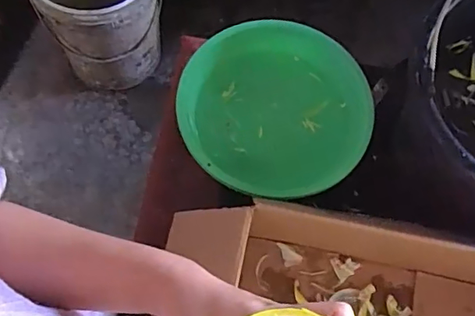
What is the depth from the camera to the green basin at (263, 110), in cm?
62.2
